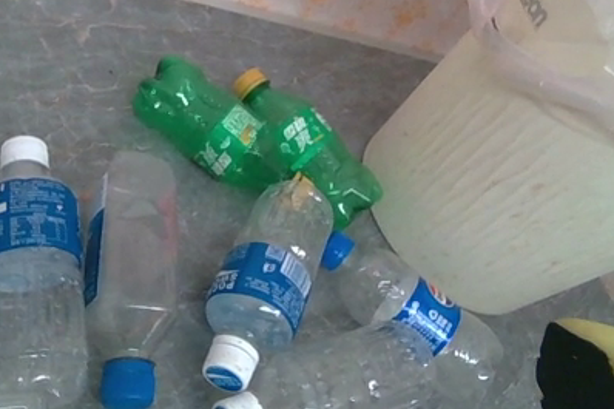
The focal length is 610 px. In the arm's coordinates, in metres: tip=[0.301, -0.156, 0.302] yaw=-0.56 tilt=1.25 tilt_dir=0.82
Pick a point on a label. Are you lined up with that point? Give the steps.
Label: pixel (16, 213)
Spot straight below the gripper: below the image
Offset right in the image ≈ -0.018 m
Offset up in the image ≈ 0.159 m
Image right, in the arm's axes = (cos(yaw), sin(yaw)) = (cos(-0.56), sin(-0.56)) = (0.847, -0.531)
Image up, in the arm's axes = (-sin(yaw), cos(yaw)) = (0.531, 0.847)
Move = offset right · image right + offset up · image up = -0.018 · (0.847, -0.531) + 0.159 · (0.531, 0.847) = (0.069, 0.144) m
Goal = tip + move = (0.301, -0.156) + (0.069, 0.144) = (0.370, -0.012) m
Length of the move = √(0.069² + 0.144²) = 0.160 m
Lined up (within 0.02 m)? 0.160 ≥ 0.02, so no
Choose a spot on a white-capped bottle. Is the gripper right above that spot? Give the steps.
White-capped bottle: pixel (263, 283)
Spot straight below the gripper: below the image
Offset right in the image ≈ 0.140 m
Offset up in the image ≈ 0.155 m
Image right, in the arm's axes = (cos(yaw), sin(yaw)) = (cos(-0.56), sin(-0.56)) = (0.847, -0.531)
Image up, in the arm's axes = (-sin(yaw), cos(yaw)) = (0.531, 0.847)
Move = offset right · image right + offset up · image up = 0.140 · (0.847, -0.531) + 0.155 · (0.531, 0.847) = (0.201, 0.057) m
Goal = tip + move = (0.301, -0.156) + (0.201, 0.057) = (0.502, -0.099) m
Length of the move = √(0.201² + 0.057²) = 0.209 m
Lined up (within 0.02 m)? 0.209 ≥ 0.02, so no
